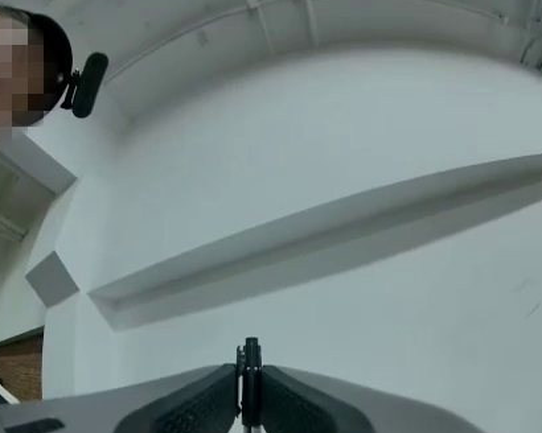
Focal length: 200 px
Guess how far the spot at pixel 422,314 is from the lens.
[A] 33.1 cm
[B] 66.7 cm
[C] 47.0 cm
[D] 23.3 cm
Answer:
[C]
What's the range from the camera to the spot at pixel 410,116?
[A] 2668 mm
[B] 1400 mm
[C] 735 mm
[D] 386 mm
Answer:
[C]
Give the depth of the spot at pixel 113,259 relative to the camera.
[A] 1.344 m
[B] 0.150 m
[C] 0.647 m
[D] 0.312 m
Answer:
[C]
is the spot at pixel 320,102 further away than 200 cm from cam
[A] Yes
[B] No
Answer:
[B]
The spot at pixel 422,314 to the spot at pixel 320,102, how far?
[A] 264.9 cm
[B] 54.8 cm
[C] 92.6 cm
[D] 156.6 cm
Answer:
[C]
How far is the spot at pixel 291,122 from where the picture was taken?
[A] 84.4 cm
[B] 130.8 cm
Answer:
[A]
